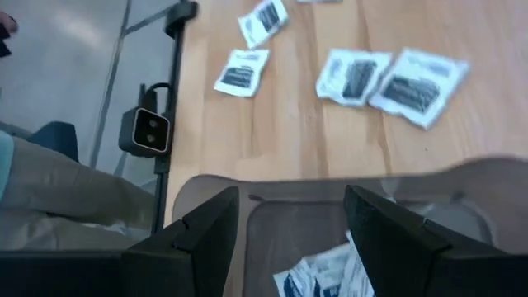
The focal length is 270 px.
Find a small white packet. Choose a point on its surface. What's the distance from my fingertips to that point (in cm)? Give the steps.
Where the fingertips would meet: at (289, 196), depth ≈ 10.9 cm
Small white packet: at (424, 77), depth ≈ 20.2 cm
Forward = object depth - fingertip depth = 20.2 - 10.9 = 9.3 cm
Right of the fingertips ≈ 11.2 cm
Down from the fingertips ≈ -7.5 cm
Straight-line distance = sqrt(forward^2 + right^2 + down^2) = sqrt(9.3^2 + 11.2^2 + (-7.5)^2) = 16.4 cm
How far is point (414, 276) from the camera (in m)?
0.064
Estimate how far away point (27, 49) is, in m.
3.028
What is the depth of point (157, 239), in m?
0.063
